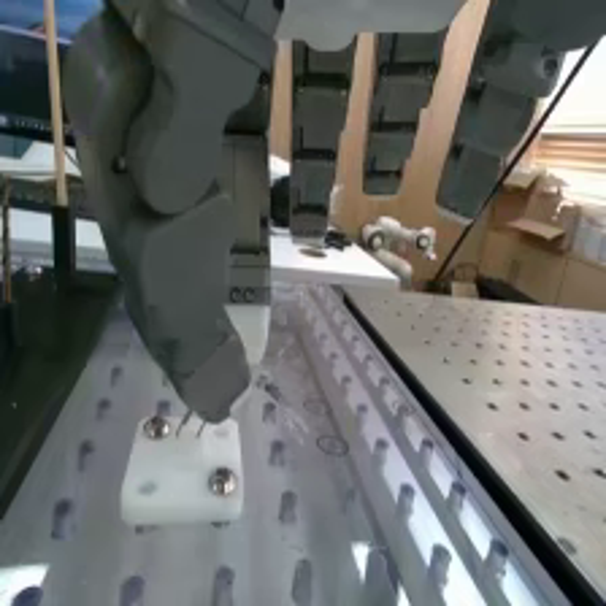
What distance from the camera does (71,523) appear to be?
0.377 ft

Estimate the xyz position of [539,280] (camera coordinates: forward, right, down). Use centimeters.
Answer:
(274.1, 173.3, -12.3)

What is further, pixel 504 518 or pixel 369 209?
pixel 369 209

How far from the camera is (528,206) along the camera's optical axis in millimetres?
2845

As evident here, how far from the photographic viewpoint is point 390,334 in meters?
0.295

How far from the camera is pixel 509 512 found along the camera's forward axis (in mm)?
162

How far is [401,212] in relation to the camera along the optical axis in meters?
2.871

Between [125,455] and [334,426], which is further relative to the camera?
[334,426]

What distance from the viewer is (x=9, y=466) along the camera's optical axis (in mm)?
121

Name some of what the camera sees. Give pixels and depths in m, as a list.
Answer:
- small white block (152, 493): 0.121 m
- paper clip (179, 428): 0.147 m

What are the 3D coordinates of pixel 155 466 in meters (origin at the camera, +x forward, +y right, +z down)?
(0.130, -0.053, 0.044)

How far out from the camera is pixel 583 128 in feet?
8.951

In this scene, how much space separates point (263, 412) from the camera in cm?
18.2

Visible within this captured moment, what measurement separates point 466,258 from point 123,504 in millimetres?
3371

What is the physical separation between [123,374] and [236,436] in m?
0.075

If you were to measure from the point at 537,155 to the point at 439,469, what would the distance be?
354.6cm

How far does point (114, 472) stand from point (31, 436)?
0.103ft
